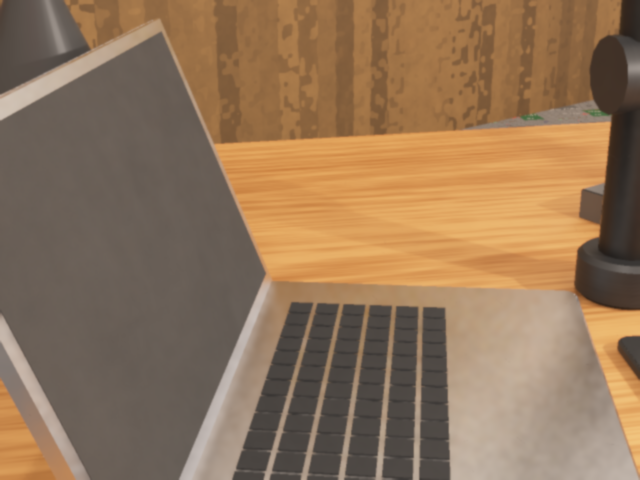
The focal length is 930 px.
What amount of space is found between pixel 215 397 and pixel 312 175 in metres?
0.50

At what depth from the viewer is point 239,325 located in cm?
61.4

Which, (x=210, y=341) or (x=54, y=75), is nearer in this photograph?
(x=54, y=75)

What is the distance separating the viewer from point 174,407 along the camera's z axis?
48.3 centimetres

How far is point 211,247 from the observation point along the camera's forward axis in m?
0.61

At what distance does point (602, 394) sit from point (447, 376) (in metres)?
0.09

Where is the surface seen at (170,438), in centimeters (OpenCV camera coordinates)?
(-7.5, 10.0, 46.7)

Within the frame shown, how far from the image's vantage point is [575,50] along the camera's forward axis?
395.1cm

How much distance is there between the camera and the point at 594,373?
574 millimetres

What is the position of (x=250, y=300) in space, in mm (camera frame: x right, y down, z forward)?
(-49, 42, 651)

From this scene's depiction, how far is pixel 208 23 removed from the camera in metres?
2.86

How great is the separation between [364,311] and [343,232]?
0.640ft

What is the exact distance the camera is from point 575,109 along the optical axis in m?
3.96

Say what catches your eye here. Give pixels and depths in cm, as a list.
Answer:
- laptop [238,354]: 59.7 cm

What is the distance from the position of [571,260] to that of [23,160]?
501mm

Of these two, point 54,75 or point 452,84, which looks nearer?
point 54,75

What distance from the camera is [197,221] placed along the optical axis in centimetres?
59.9

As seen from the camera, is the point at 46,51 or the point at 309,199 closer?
the point at 46,51
